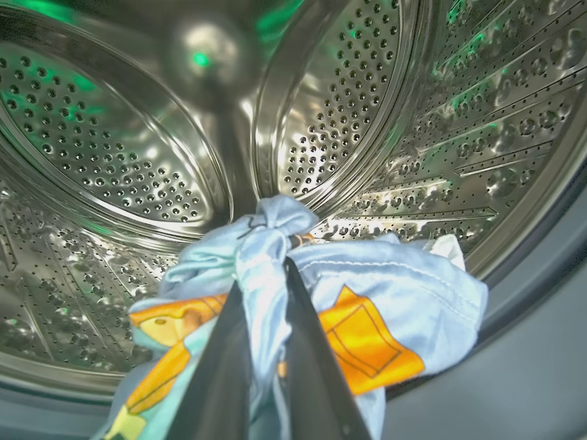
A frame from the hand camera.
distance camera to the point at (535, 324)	14.6 centimeters
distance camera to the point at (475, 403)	15.2 centimeters
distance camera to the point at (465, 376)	16.1 centimeters
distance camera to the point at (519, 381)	14.3 centimeters
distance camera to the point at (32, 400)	13.8 centimeters
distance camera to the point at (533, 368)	14.0 centimeters
